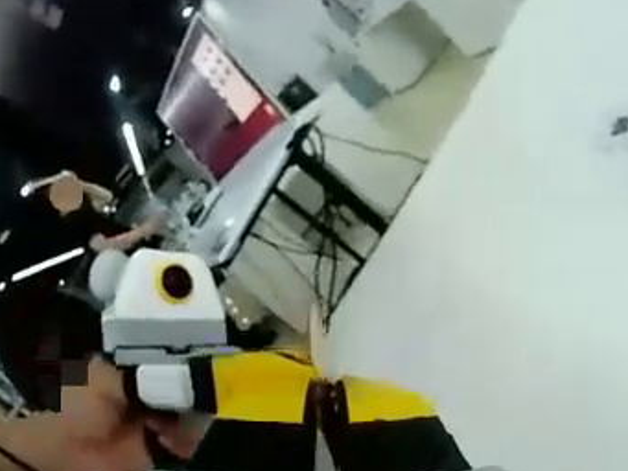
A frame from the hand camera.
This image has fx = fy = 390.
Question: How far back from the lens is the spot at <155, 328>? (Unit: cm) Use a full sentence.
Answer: The spot at <155, 328> sits 21.8 centimeters from the camera.

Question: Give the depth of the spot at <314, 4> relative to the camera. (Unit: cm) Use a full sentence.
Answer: From the viewpoint of this photo, the spot at <314, 4> is 427.2 centimeters away.

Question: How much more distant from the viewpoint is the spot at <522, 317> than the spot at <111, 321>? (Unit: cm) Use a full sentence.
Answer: Along the depth axis, the spot at <522, 317> lies beyond the spot at <111, 321> by 6.6 centimeters.

